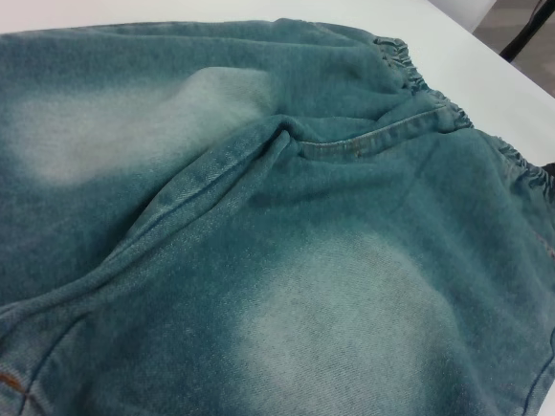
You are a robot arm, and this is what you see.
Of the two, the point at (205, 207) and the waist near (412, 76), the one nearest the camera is the point at (205, 207).
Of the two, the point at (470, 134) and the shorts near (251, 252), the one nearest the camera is the shorts near (251, 252).
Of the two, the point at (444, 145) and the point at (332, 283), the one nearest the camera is the point at (332, 283).
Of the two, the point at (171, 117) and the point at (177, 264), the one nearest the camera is the point at (177, 264).
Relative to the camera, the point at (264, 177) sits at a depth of 0.310 metres.
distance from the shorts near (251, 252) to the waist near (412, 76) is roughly 0.313 metres
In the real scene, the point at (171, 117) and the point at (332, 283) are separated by 0.128 metres, point to point.
